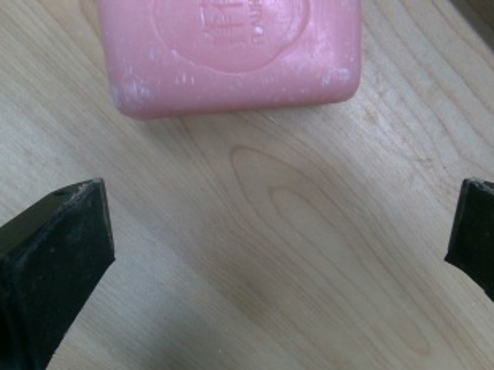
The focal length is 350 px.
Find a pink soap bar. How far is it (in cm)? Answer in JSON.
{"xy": [216, 50], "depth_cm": 9.3}
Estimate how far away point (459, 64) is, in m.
0.130
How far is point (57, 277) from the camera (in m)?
0.065
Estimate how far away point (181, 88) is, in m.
0.099
